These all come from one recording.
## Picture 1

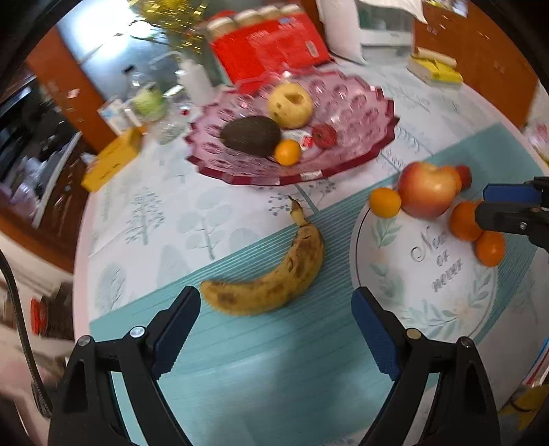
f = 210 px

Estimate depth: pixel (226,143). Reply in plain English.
About 254 mm from the camera.
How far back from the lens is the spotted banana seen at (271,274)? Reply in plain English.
Roughly 181 mm from the viewpoint.
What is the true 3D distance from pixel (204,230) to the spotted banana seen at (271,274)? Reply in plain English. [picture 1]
That's roughly 118 mm.
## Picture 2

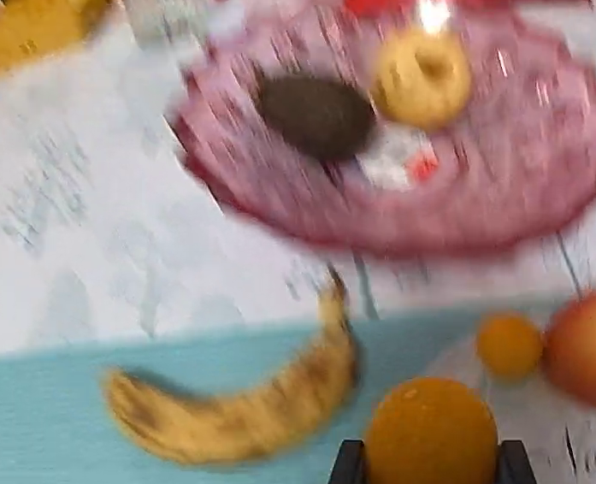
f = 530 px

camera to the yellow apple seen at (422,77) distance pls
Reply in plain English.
327 mm from the camera.
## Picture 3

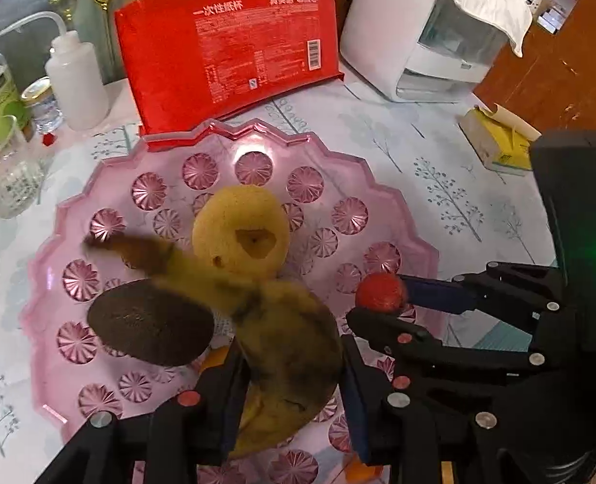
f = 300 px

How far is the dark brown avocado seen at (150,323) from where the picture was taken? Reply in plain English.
It's about 148 mm away.
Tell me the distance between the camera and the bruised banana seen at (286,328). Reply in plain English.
The camera is 86 mm from the bruised banana seen at (286,328).
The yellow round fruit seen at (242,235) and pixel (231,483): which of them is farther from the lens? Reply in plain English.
The more distant is the yellow round fruit seen at (242,235).
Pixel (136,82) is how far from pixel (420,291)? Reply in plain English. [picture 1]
~645 mm
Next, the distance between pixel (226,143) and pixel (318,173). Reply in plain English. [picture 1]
approx 149 mm
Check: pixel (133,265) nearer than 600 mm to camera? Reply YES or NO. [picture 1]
YES
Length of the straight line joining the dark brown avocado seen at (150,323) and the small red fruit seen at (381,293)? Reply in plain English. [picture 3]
approx 130 mm
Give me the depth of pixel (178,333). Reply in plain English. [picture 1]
82 mm, roughly.
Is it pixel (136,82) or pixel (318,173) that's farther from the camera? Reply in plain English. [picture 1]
That would be pixel (136,82).
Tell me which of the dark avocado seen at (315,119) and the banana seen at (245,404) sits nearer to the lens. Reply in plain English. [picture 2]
Looks like the banana.
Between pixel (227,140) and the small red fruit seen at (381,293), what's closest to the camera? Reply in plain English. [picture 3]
The small red fruit seen at (381,293) is closer.
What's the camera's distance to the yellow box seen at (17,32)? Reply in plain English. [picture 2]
I'd estimate 480 mm.
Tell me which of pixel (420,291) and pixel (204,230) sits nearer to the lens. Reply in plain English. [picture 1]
Pixel (420,291) is closer.
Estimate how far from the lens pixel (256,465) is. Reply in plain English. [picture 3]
Pixel (256,465) sits about 134 mm away.
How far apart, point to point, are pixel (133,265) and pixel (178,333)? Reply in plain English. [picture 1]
237 mm or so.
